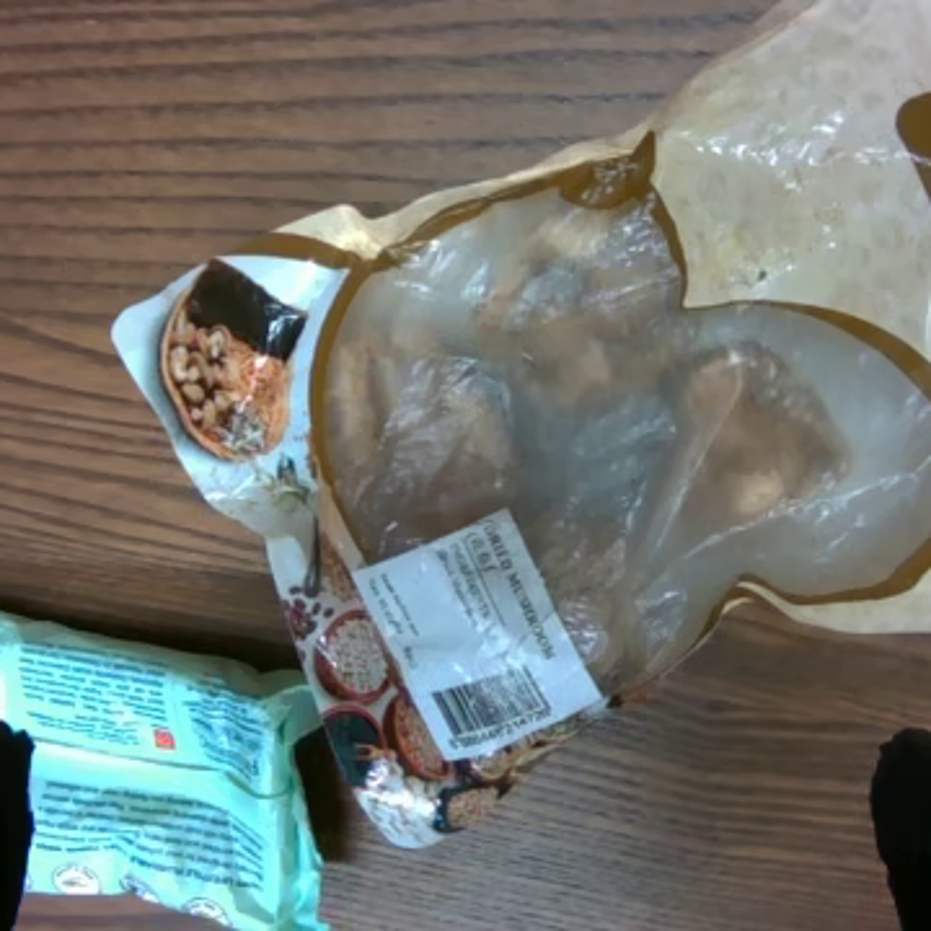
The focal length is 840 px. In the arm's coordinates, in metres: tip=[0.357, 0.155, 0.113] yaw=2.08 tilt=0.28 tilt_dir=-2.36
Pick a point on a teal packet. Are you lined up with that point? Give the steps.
Teal packet: pixel (161, 727)
Going straight down, the gripper lands at: (505, 570)
Gap right in the picture ~ -0.085 m
Gap up in the picture ~ -0.048 m
Picture right, in the arm's axes = (cos(yaw), sin(yaw)) = (cos(2.08), sin(2.08)) = (-0.487, 0.873)
Picture up, in the arm's axes = (-sin(yaw), cos(yaw)) = (-0.873, -0.487)
Move = gap right * picture right + gap up * picture up = -0.085 * (-0.487, 0.873) + (-0.048) * (-0.873, -0.487) = (0.083, -0.051) m
Target = tip + move = (0.357, 0.155) + (0.083, -0.051) = (0.440, 0.104) m
Length of the move = sqrt(0.083**2 + (-0.051)**2) = 0.097 m
Lined up (within 0.02 m)? 0.097 >= 0.02, so no
